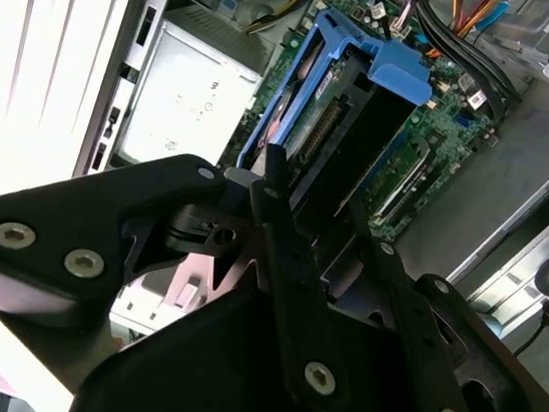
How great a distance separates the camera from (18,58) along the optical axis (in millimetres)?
454

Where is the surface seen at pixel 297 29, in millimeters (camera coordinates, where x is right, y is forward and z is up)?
(23, 401, 178)

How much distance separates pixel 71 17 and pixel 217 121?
25.3 centimetres

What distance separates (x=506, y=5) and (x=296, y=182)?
12.38 inches

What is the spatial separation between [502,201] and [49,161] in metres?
0.531

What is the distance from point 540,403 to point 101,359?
9.2 centimetres

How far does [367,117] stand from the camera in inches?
4.90

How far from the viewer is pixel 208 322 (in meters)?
0.074

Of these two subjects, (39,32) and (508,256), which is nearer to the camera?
(508,256)

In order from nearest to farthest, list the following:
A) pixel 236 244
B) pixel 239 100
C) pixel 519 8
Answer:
1. pixel 236 244
2. pixel 239 100
3. pixel 519 8

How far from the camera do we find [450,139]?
448 millimetres

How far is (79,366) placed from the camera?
0.064 m

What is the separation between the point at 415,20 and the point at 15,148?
49.8 cm

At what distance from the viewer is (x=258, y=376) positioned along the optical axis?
0.069 m

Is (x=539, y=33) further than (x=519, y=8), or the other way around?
(x=519, y=8)

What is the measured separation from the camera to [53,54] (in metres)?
0.449

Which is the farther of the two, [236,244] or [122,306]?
[122,306]

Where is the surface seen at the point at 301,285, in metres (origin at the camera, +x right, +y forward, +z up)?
(0.006, 0.084, -0.017)

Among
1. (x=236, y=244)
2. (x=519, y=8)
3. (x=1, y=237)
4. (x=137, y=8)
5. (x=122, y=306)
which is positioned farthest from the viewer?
(x=122, y=306)

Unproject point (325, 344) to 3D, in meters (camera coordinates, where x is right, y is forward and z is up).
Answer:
(0.009, 0.072, -0.025)

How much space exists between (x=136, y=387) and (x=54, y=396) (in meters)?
0.016

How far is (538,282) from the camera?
0.554 m

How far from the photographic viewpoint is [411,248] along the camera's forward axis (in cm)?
47.7
